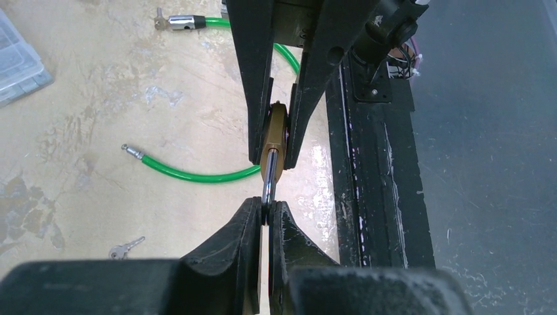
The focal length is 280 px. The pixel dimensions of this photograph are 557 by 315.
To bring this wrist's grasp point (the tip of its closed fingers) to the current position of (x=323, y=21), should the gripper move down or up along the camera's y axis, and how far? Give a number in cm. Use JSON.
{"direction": "up", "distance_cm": 8.0}

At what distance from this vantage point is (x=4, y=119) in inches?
15.39

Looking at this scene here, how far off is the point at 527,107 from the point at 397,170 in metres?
0.328

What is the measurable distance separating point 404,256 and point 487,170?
225 millimetres

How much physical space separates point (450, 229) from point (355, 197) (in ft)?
0.522

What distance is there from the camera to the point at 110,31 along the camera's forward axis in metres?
0.461

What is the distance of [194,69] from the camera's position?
0.463 meters

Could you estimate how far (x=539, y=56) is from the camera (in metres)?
0.599

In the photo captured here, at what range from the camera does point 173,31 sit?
0.482 meters

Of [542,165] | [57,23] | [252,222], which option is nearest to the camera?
[252,222]

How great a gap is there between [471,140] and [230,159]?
0.423 metres

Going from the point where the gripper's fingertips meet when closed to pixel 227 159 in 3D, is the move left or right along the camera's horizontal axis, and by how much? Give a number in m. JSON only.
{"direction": "left", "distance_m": 0.074}

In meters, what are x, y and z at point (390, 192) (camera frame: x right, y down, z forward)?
(0.171, 0.054, 0.446)

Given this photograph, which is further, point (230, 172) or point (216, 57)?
point (216, 57)

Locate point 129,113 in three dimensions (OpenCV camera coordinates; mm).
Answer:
(-229, -67, 423)

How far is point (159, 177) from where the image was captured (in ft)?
1.314

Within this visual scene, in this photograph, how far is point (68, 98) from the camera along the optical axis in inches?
16.33

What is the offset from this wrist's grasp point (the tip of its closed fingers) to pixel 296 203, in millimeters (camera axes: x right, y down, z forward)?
(29, 42, 273)

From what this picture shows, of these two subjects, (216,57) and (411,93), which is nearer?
(216,57)

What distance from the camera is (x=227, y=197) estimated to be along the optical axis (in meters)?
0.407

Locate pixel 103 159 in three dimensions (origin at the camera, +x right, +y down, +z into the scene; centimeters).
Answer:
(-25.1, 0.2, 39.5)

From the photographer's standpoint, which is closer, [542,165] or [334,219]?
[334,219]

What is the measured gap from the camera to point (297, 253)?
0.257ft

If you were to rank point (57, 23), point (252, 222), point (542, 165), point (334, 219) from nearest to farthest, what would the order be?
point (252, 222), point (334, 219), point (57, 23), point (542, 165)

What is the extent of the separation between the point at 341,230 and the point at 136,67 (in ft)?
1.343

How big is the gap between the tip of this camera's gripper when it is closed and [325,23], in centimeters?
9.0

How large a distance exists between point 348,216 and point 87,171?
0.377 m
